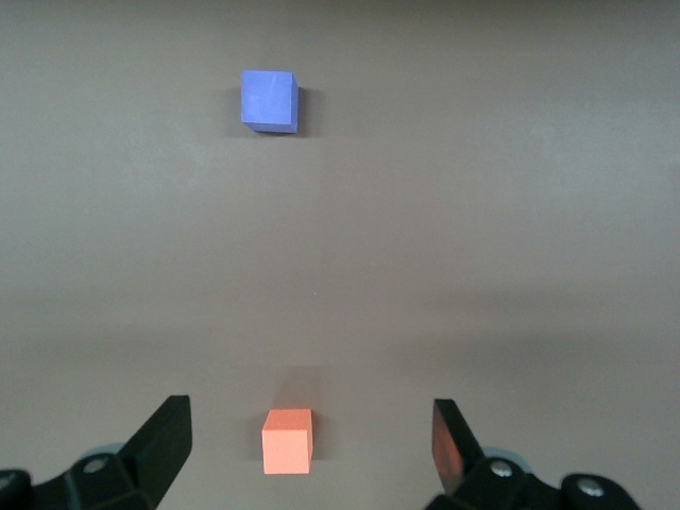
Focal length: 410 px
In this image, the depth of the surface at (220, 266) is roughly 56.3 cm.
In this image, the depth of the surface at (126, 236) is roughly 55.7 cm.
The segment joining the surface at (126, 236) and the surface at (645, 253) has a length of 71.1 cm.
